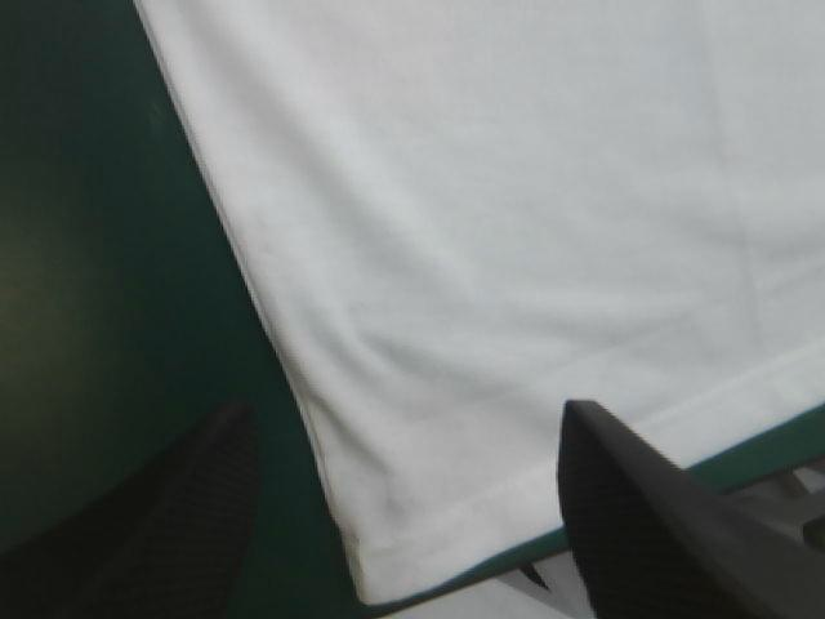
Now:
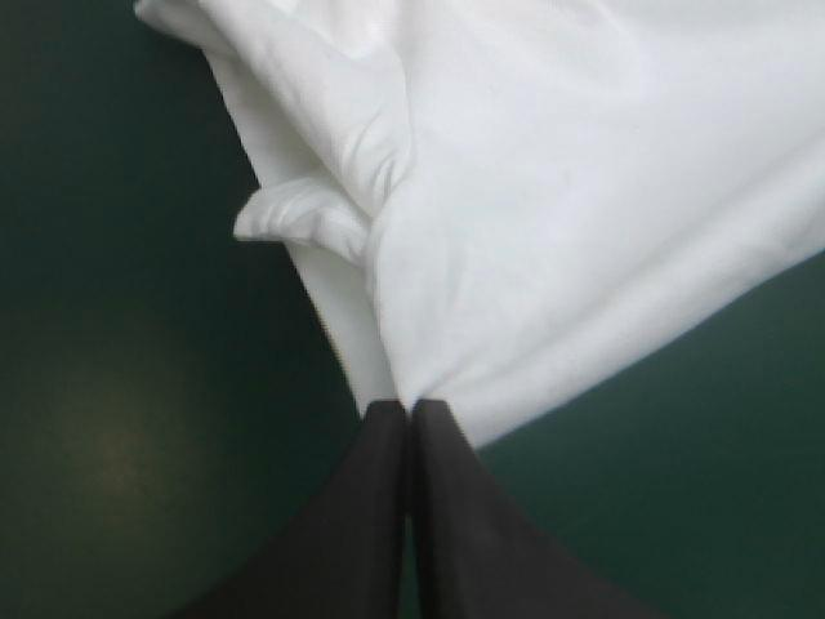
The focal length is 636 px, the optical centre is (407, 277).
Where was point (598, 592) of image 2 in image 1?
on the gripper
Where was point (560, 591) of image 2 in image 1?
on the gripper
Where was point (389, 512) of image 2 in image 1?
on the gripper
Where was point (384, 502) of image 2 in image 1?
on the gripper
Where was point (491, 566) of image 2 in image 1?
on the gripper
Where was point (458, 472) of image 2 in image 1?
on the gripper
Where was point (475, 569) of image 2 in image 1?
on the gripper
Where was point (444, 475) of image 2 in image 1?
on the gripper
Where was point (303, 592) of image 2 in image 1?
on the gripper
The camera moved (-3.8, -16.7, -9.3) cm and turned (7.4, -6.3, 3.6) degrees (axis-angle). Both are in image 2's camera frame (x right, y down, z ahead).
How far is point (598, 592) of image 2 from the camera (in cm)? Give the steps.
Match in image 1: it moves with the camera, so can't triangulate
Depth by eye ≈ 6.2 cm
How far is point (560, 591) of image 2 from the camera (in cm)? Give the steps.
Match in image 1: it moves with the camera, so can't triangulate
Depth by eye ≈ 6.2 cm
